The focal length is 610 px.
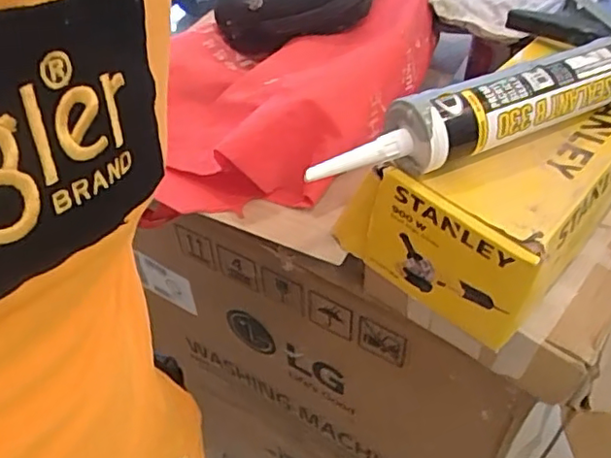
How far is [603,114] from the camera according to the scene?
490mm

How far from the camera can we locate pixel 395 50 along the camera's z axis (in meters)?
0.593

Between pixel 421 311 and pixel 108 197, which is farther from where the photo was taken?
pixel 421 311

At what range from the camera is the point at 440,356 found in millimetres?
577

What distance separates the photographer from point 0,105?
18.8 cm

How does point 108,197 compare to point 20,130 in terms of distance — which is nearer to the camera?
point 20,130

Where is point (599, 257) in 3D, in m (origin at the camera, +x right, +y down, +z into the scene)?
(0.268, 0.026, 0.536)

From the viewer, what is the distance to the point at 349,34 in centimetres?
62.9

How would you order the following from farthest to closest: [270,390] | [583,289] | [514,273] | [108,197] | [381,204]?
[270,390], [583,289], [381,204], [514,273], [108,197]

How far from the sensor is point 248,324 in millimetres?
784

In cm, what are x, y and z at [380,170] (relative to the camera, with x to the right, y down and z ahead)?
(5.4, -4.2, 42.9)

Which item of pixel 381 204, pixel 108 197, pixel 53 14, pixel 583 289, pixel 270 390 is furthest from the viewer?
pixel 270 390

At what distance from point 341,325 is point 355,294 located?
2.78 inches

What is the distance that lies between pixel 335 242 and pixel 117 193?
30.1cm

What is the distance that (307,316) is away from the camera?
687mm

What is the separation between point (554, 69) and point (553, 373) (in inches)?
9.38

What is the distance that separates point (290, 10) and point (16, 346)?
0.478 m

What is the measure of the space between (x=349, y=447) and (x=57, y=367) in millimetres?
667

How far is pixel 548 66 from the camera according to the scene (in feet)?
1.437

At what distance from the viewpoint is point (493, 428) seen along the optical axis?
24.01 inches

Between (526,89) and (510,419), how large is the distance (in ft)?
1.110

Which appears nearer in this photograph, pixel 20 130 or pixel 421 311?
pixel 20 130

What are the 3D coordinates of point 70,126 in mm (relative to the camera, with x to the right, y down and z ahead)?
(-79, -34, 209)
